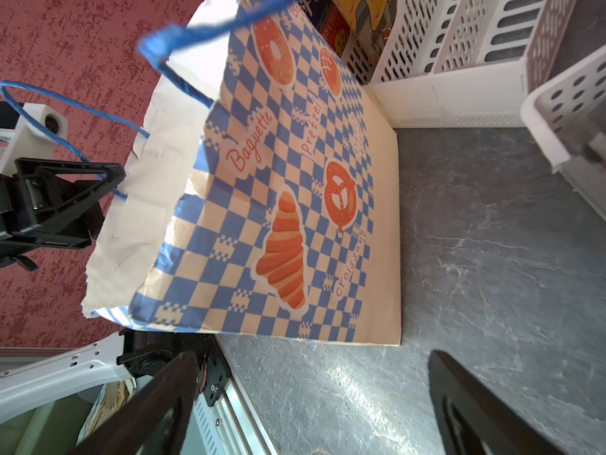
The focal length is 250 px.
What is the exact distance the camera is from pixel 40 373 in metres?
0.39

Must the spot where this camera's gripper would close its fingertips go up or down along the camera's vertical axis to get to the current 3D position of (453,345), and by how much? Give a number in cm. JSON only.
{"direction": "down", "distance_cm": 6.4}

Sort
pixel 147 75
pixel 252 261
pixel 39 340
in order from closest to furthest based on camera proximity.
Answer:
pixel 252 261, pixel 147 75, pixel 39 340

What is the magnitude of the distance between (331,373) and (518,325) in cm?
21.6

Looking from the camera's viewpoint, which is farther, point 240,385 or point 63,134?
point 240,385

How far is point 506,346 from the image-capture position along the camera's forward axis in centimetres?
23.2

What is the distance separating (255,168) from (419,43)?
1.216ft

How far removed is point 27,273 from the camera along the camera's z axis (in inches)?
22.81

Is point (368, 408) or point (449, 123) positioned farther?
point (449, 123)

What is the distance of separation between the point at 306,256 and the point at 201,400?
473mm

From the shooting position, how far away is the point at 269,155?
16.7 cm

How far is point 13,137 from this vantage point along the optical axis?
25.0 centimetres

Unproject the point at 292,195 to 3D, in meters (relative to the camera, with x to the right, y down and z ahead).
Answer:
(-0.008, -0.021, 0.180)

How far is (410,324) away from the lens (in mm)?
293

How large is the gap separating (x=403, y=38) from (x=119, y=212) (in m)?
0.42

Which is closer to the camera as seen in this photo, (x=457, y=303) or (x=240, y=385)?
(x=457, y=303)

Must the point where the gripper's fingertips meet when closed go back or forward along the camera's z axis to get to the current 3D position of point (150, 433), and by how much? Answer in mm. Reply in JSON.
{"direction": "back", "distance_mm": 22}

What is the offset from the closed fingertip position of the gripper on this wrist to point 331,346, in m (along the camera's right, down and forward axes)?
(0.037, 0.103, 0.257)

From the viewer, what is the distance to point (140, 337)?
441mm

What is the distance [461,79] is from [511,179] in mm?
112

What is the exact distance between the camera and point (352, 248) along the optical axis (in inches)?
9.29

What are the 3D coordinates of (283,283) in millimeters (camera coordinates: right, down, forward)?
(-13, 34, 170)

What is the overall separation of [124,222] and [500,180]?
41.9 cm

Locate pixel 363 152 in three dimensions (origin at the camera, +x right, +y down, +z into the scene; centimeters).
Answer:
(6.7, -7.6, 27.8)

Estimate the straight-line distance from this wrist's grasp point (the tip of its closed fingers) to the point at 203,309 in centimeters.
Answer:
6.7

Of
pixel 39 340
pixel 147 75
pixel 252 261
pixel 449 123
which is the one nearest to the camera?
pixel 252 261

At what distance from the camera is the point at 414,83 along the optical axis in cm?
28.7
